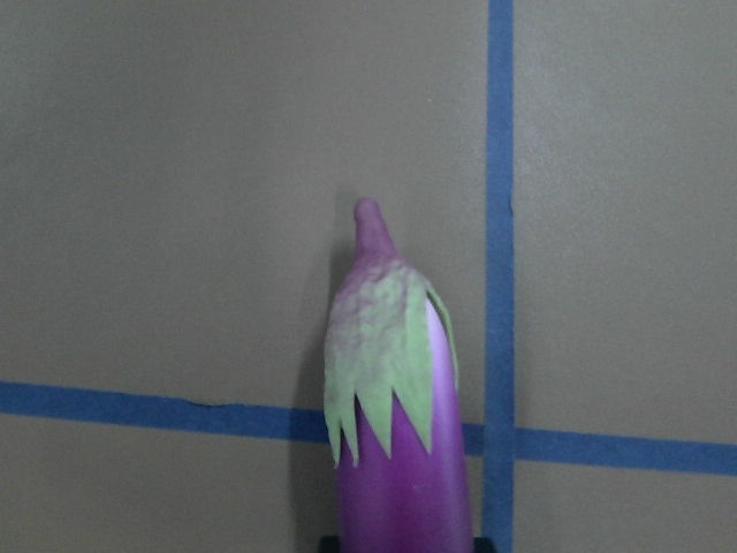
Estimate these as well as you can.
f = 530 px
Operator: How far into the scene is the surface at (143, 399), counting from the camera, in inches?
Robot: 7.1 in
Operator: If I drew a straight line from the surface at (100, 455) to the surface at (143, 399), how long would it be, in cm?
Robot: 2.2 cm
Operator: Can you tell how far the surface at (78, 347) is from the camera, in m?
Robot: 0.184 m
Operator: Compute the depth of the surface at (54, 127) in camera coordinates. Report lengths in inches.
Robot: 8.0 in
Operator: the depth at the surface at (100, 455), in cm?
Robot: 17.6 cm
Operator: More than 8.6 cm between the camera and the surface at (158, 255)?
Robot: Yes
